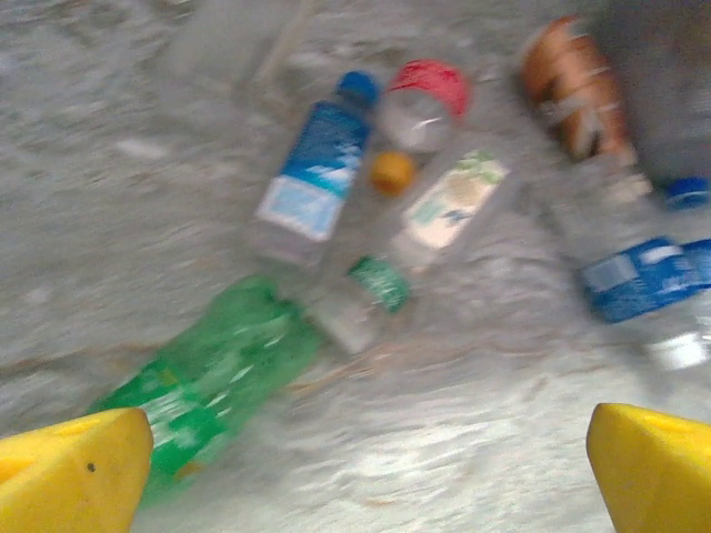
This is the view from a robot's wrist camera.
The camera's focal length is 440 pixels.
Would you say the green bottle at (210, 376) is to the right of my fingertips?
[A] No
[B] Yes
A
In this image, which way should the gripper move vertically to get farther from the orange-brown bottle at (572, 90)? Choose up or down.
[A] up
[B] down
B
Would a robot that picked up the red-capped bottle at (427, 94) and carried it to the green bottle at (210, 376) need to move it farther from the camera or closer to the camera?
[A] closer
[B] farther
A
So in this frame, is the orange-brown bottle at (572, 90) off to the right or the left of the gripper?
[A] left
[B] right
B
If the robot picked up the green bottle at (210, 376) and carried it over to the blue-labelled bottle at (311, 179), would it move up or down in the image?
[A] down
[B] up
B
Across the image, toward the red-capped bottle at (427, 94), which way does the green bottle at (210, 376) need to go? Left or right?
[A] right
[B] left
A
